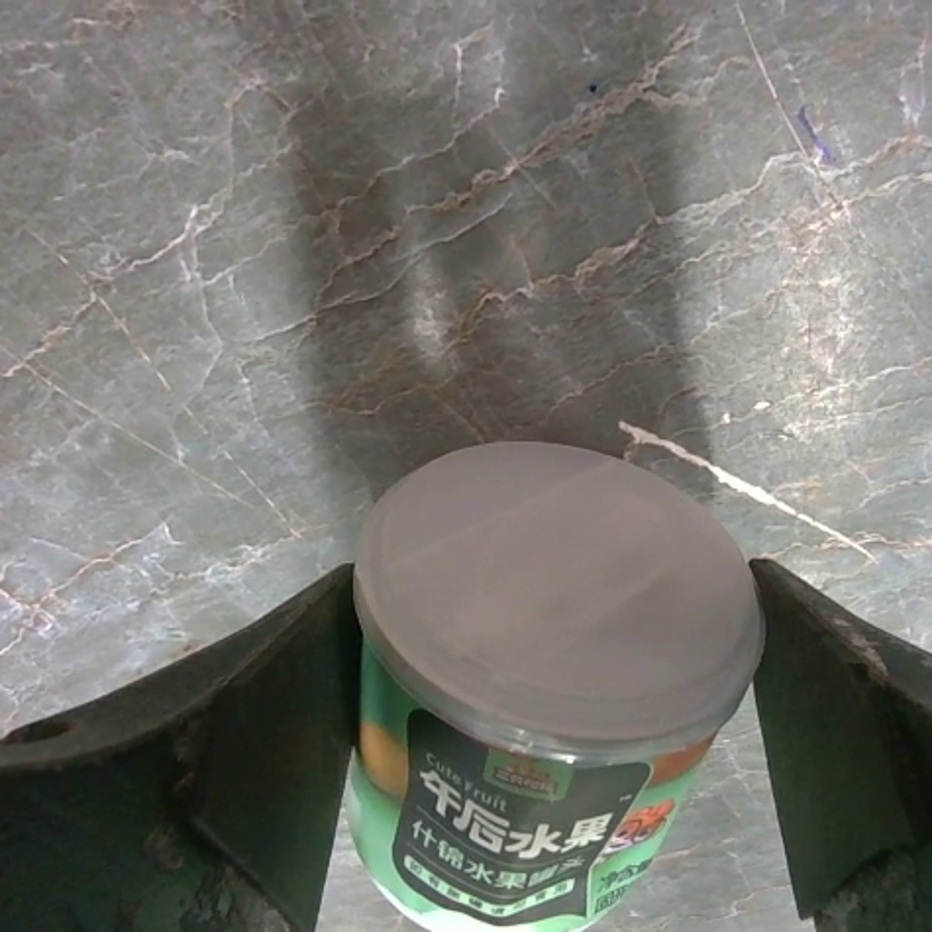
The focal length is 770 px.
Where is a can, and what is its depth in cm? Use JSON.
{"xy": [560, 609], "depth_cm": 11.6}
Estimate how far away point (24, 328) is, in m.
0.14
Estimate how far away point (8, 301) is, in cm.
13.8
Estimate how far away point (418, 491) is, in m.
0.13
